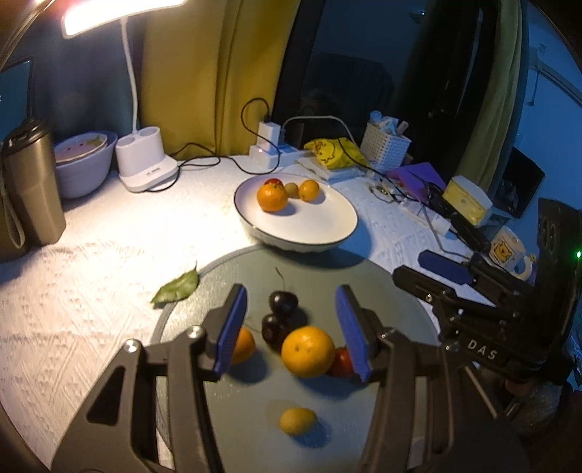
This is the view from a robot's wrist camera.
camera-to-spot at pixel (x=112, y=242) distance	21.6 centimetres
estimated depth of the spot at pixel (x=313, y=110)	55.3 centimetres
proximity winner the spot at pixel (x=406, y=182) vs the spot at pixel (x=247, y=409)	the spot at pixel (x=247, y=409)
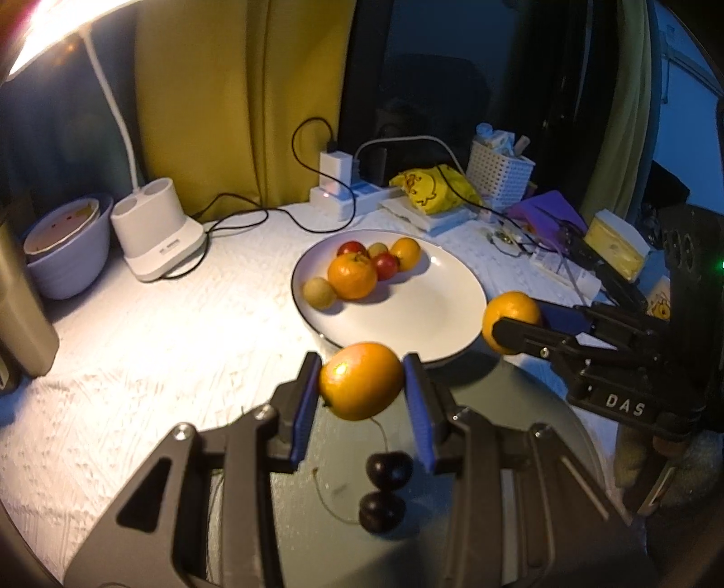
camera-to-spot at pixel (x=417, y=279) distance	28.8 centimetres
estimated depth of the spot at pixel (x=144, y=312)	21.1 centimetres
proximity winner the spot at pixel (x=171, y=405) vs the spot at pixel (x=227, y=330)	the spot at pixel (x=171, y=405)
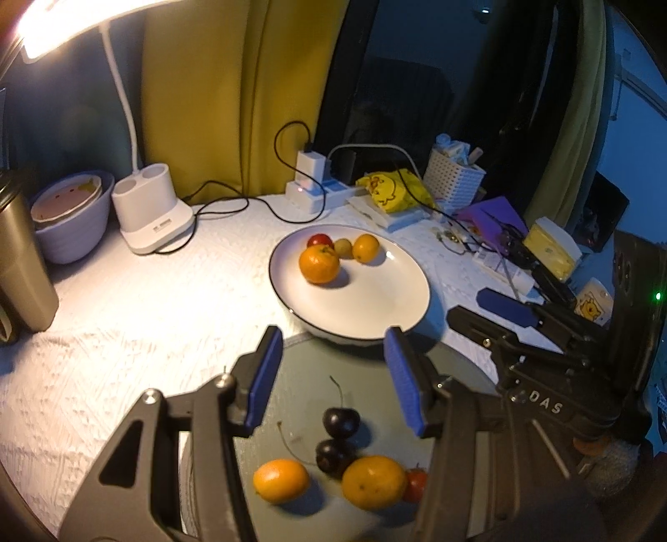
camera-to-spot at pixel (x=294, y=373) distance	20.3 centimetres
estimated depth of the spot at pixel (x=469, y=73)	52.6 centimetres
proximity winner the spot at pixel (x=465, y=182) vs the spot at pixel (x=366, y=450)	the spot at pixel (x=366, y=450)
